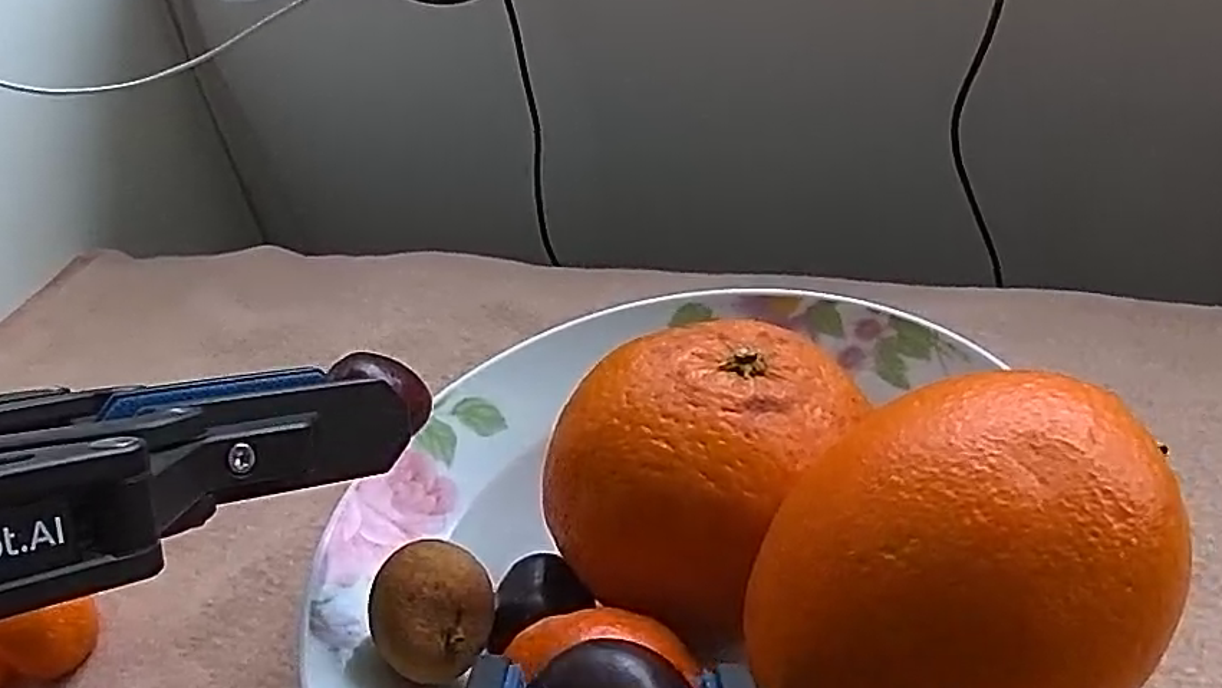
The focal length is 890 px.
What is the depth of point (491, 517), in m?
0.23
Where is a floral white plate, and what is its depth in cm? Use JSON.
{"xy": [338, 563], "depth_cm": 20.3}
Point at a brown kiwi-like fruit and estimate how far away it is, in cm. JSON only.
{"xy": [427, 614], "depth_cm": 17.5}
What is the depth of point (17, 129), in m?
0.42
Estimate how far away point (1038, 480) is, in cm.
10.9
